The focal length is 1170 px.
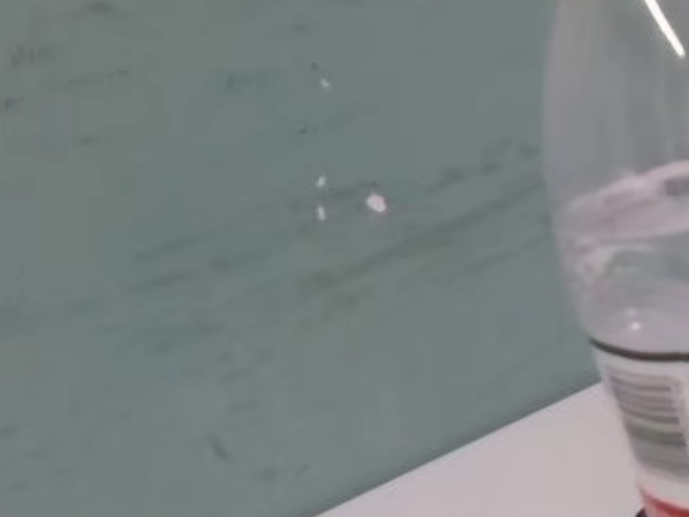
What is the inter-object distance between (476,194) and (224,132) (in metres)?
0.124

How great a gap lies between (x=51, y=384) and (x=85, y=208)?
0.075 m

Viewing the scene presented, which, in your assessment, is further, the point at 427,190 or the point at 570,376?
the point at 570,376

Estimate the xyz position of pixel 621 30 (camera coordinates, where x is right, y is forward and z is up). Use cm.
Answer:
(5.5, 24.0, 4.5)

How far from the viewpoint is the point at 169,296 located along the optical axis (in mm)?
499

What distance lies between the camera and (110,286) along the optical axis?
490 mm

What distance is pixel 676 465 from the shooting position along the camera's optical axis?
248 millimetres

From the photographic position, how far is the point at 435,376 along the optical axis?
0.549 metres

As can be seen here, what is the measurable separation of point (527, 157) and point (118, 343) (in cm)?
20.9

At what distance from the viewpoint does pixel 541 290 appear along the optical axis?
56.5 cm

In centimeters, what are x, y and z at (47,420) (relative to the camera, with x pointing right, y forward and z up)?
(-12.4, 48.5, -6.7)

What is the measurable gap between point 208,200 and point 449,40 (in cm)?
13.2

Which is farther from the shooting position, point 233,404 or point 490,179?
point 490,179

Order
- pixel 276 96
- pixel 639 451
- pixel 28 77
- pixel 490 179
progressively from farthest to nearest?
pixel 490 179
pixel 276 96
pixel 28 77
pixel 639 451

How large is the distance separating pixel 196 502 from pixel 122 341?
0.262 feet

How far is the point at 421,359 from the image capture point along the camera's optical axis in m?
0.545

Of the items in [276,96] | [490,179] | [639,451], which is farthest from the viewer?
[490,179]

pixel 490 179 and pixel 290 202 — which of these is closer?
pixel 290 202

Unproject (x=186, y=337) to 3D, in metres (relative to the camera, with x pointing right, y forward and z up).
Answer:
(-0.068, 0.504, -0.034)

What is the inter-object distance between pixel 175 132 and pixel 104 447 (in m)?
0.137

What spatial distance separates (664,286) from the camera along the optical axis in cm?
23.7

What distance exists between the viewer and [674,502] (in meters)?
0.253

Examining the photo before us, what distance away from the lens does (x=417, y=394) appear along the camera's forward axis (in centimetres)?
54.6
